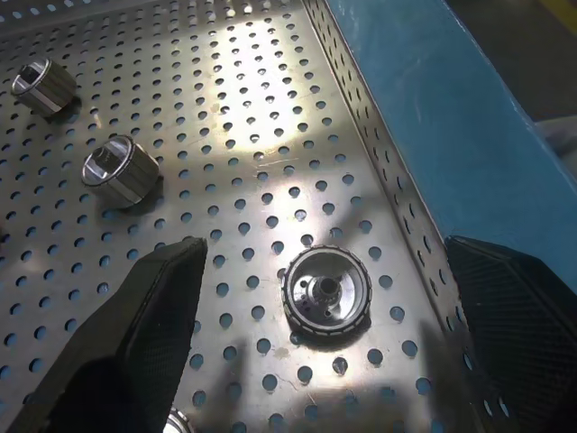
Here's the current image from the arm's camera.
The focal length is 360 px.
Prompt: Report the depth value at the spot at pixel (185, 254). (Unit: centimetres)
Response: It's 8.5 centimeters away.

Prompt: Report the depth value at the spot at pixel (95, 276). (Unit: centimetres)
Response: It's 17.6 centimeters away.

Prompt: Report the depth value at the spot at pixel (302, 200). (Unit: centimetres)
Response: It's 18.3 centimeters away.

Prompt: Report the depth value at the spot at pixel (234, 219). (Unit: centimetres)
Response: It's 18.3 centimeters away.

